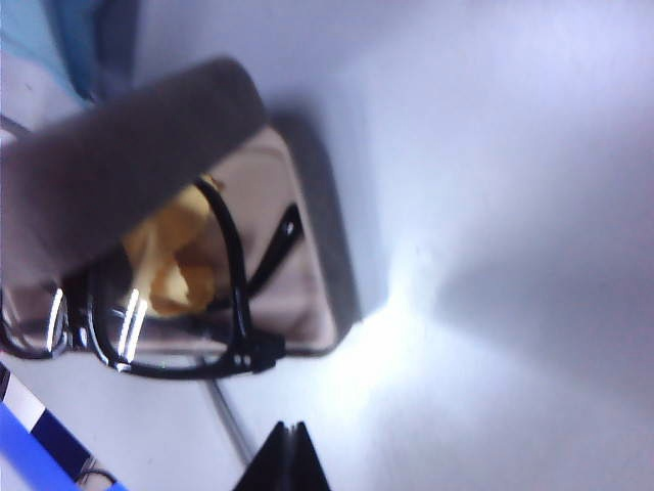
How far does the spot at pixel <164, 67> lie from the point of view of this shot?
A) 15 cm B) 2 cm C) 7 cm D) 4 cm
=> A
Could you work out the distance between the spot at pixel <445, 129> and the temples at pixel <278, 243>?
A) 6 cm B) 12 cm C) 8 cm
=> A
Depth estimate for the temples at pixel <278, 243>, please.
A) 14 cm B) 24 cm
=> A
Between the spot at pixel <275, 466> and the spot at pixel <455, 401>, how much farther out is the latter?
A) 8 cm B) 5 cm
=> B
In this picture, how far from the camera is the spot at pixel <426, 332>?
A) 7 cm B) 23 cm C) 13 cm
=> C
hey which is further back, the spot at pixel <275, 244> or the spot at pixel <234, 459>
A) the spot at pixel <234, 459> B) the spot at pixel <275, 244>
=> A
